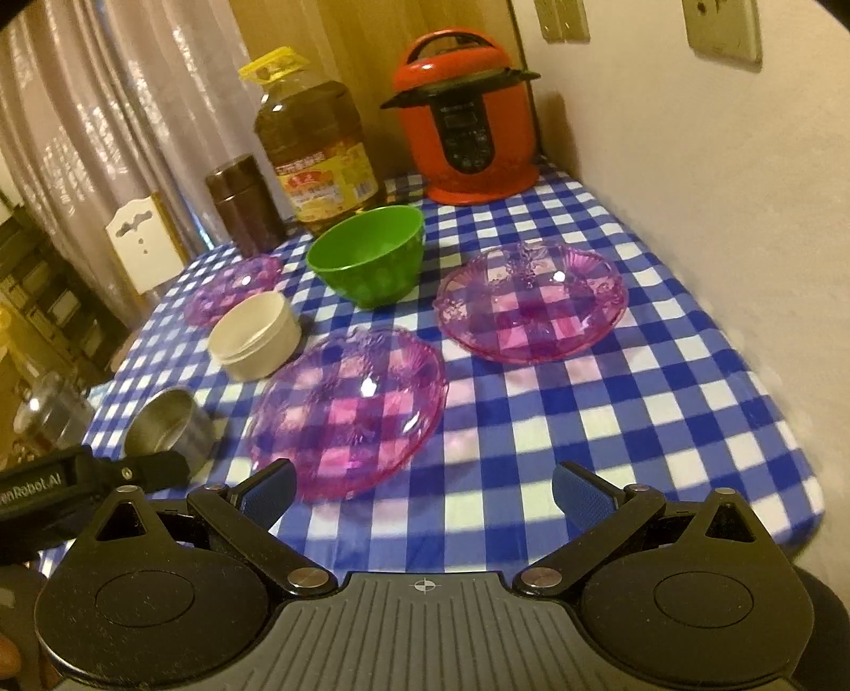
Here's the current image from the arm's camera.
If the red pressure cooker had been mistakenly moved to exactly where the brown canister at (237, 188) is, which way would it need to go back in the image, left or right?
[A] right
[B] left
A
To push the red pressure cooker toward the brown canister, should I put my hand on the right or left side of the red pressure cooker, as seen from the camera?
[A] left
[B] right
B
